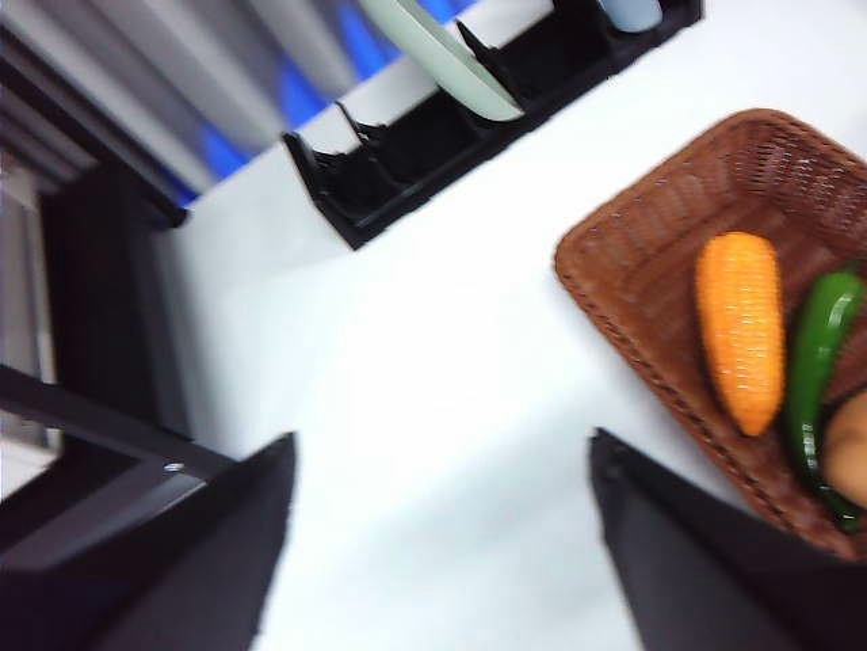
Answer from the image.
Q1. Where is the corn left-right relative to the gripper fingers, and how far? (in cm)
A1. Right 18.8 centimetres

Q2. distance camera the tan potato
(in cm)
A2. Approximately 32.2 centimetres

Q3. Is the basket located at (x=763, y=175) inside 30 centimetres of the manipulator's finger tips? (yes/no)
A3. No

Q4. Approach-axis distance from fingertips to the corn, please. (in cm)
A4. Approximately 26.3 centimetres

